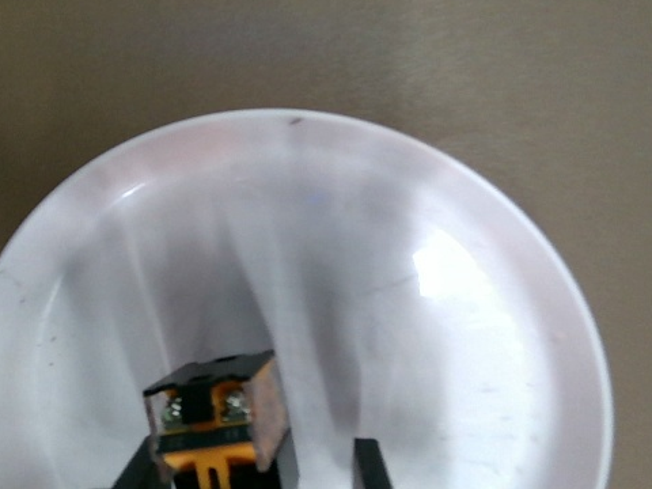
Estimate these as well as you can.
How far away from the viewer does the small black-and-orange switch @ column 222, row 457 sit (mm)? approximately 128 millimeters
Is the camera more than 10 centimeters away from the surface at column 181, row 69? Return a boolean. true
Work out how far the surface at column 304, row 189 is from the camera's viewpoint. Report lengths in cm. approximately 14.9 centimeters
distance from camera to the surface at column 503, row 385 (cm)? approximately 15.8 centimeters
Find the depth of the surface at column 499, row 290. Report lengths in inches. approximately 5.9 inches
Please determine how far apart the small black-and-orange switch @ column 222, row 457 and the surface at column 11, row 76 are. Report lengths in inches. approximately 4.8 inches
